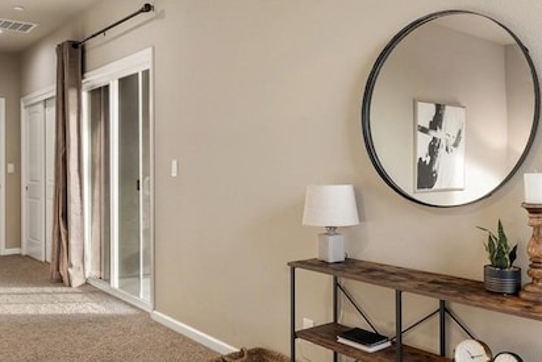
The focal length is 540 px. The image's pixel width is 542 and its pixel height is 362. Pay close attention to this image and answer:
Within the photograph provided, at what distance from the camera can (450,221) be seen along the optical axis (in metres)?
2.16

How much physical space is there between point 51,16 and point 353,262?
4.30 m

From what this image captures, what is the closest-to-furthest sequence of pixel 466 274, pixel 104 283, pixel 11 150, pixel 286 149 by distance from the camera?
pixel 466 274, pixel 286 149, pixel 104 283, pixel 11 150

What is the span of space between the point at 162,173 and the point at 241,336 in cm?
136

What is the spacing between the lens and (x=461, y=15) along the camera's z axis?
81.4 inches

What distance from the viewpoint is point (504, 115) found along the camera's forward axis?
195cm

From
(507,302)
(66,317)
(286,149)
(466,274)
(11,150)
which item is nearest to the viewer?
(507,302)

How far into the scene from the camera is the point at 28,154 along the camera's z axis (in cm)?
681

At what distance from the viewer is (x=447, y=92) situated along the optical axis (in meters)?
2.15

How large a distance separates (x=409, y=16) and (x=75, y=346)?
2814mm

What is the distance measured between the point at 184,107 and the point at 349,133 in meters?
1.53

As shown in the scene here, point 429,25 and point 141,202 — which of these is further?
point 141,202

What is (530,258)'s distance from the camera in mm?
1733

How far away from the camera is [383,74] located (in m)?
2.33

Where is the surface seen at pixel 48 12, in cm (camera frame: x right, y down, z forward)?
(-216, -163, 516)

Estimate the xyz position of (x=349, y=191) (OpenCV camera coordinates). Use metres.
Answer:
(0.34, 0.04, 2.39)

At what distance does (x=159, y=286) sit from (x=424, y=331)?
2297 mm

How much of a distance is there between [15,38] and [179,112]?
3.52 meters

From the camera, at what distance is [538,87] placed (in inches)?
73.2

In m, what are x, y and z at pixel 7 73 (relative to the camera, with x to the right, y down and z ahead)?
(-3.40, -1.39, 6.90)

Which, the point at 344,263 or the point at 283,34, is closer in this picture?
the point at 344,263

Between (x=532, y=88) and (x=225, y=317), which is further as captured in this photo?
(x=225, y=317)

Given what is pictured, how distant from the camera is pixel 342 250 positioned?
246 cm
